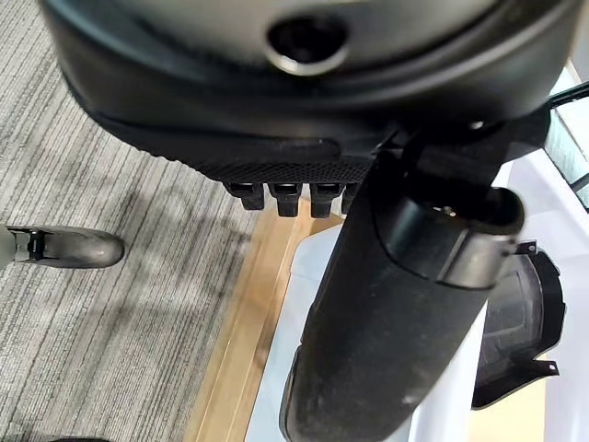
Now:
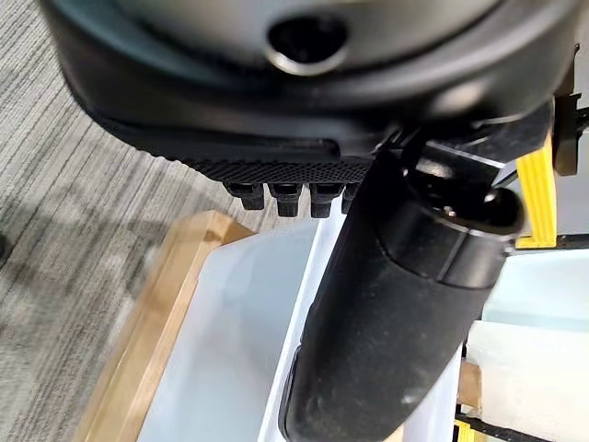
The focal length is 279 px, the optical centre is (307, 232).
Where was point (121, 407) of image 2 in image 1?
[230, 394]
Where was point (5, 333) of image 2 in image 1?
[130, 325]
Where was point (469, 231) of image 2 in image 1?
on the gripper
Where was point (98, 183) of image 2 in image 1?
[194, 184]
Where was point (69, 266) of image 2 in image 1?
[176, 263]
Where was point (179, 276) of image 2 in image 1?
[272, 269]
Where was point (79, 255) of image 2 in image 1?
[184, 252]
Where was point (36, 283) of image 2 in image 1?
[151, 280]
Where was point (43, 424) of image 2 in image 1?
[165, 405]
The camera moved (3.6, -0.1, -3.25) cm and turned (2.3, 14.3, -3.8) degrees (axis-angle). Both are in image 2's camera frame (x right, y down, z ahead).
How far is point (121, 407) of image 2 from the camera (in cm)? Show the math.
In image 1: (230, 394)
Lens distortion: small
Corrected for the turn = (230, 394) rotated by (-2.3, -14.3, 3.8) degrees = (131, 421)
Disparity in y = 421 - 407 = 14 px
Pixels from centre = 421 - 232 = 189 px
Depth = (focal length · move down - pixels from centre · move ahead) / disparity = (279 · (-0.1) - 189 · (-3.25)) / 14 = (-27.9 - (-614.25)) / 14 = 586.35 / 14 = 41.9 cm
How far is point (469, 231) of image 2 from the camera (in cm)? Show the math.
In image 1: it moves with the camera, so can't triangulate
Depth by eye ≈ 5.4 cm
